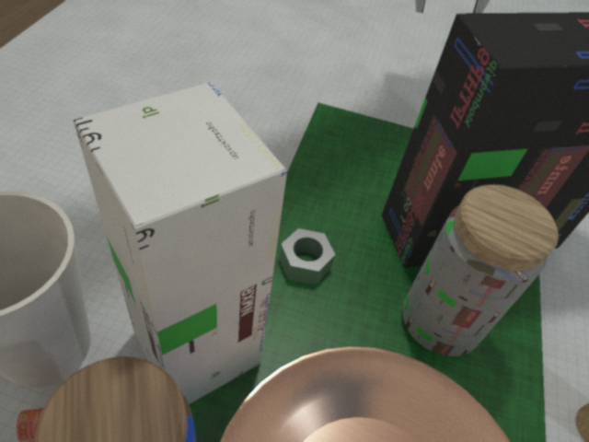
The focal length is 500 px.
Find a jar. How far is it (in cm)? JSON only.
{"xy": [478, 268], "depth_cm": 30.0}
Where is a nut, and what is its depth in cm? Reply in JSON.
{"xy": [306, 245], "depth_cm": 42.4}
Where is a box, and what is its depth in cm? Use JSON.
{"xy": [189, 229], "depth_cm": 20.4}
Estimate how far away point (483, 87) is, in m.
0.297
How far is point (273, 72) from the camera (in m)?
0.598
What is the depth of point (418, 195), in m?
0.391
